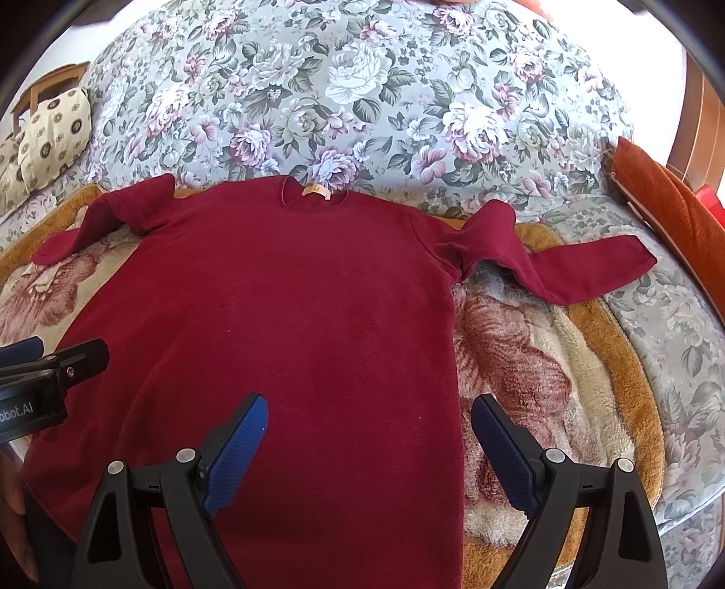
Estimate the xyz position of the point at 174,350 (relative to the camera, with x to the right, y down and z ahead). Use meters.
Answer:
(-0.136, 0.021, 0.165)

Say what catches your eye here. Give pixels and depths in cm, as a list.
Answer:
- floral bedspread (362,91): 34.6 cm

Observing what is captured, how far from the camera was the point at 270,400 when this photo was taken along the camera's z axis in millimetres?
161

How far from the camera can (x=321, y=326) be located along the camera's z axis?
207 mm

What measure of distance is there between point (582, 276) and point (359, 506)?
365mm

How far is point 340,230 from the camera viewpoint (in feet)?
1.040

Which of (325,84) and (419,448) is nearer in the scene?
(419,448)

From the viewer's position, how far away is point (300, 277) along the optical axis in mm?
242

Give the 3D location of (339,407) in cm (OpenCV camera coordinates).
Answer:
(-1.5, 5.3, 16.7)

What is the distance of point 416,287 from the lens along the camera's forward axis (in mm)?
255

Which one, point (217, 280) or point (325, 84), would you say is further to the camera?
point (325, 84)

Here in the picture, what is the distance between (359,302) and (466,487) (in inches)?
6.38

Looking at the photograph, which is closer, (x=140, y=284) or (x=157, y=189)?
(x=140, y=284)

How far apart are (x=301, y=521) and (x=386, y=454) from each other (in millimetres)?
64

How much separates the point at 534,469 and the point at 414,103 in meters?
0.498

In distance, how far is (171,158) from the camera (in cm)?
37.0

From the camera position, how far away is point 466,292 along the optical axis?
0.272 m

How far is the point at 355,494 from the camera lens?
0.133m
